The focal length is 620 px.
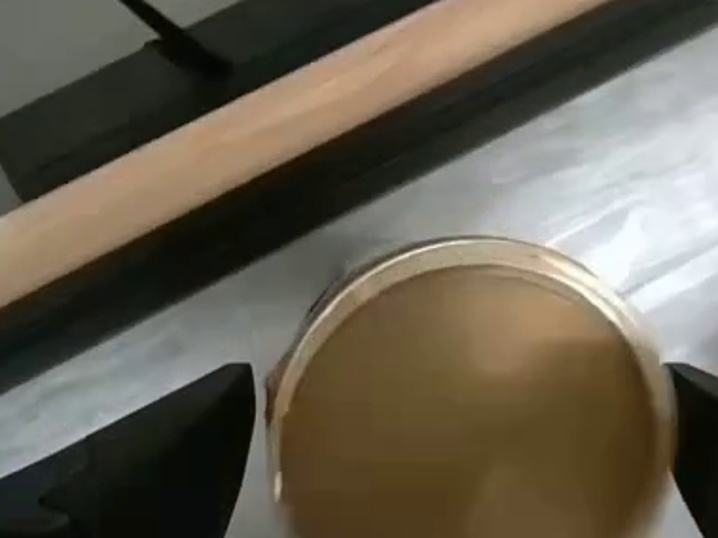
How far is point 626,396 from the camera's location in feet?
0.306

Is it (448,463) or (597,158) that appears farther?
(597,158)

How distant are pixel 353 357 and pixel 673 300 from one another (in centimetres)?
14.6

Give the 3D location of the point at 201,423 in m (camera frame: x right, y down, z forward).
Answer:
(-0.021, 0.021, 0.084)

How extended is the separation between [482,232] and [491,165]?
21 mm

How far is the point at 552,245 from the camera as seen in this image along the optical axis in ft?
0.632

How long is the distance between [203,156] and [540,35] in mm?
104

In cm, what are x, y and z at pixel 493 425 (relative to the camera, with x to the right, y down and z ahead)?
(2.1, 2.4, 9.3)

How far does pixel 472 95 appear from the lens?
7.09 inches

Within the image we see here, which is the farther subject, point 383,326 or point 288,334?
point 288,334

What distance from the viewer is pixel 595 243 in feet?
0.635

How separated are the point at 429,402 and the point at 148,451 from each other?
41mm

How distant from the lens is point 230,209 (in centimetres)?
17.9

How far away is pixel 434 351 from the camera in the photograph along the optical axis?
9.3cm

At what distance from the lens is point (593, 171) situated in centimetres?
19.3

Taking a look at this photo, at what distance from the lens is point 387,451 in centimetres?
9.3

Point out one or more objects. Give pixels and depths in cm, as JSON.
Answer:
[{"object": "tan lid", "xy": [463, 429], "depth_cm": 9.3}]
